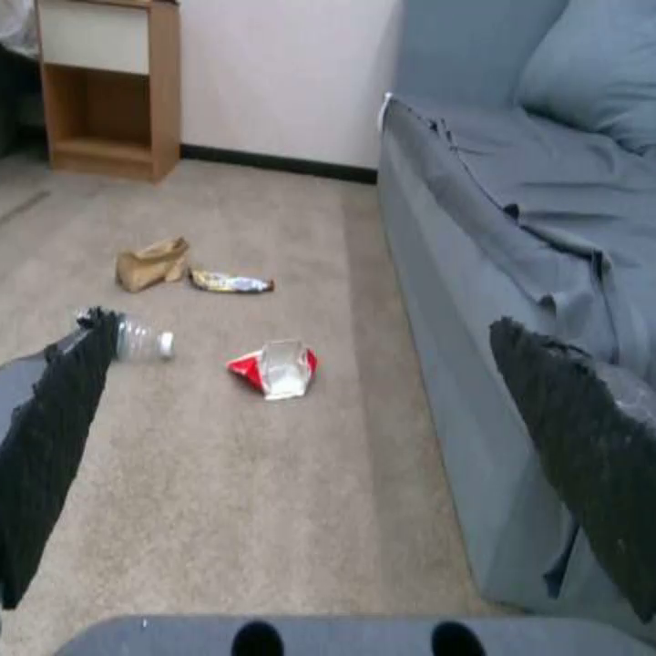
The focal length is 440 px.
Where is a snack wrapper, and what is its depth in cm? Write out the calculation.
Pixel: (279, 370)
Edge pixels: (239, 375), (317, 365)
Span in the image = sqrt((317 - 239)**2 + (375 - 365)**2) = 79 px
Real span ~ 14.2 cm
Distance from the camera = focal length * real span / span in the image = 440 * 14.2 / 79 = 79.1 cm
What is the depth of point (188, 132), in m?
1.84
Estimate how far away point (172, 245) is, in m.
1.07
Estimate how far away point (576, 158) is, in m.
0.71
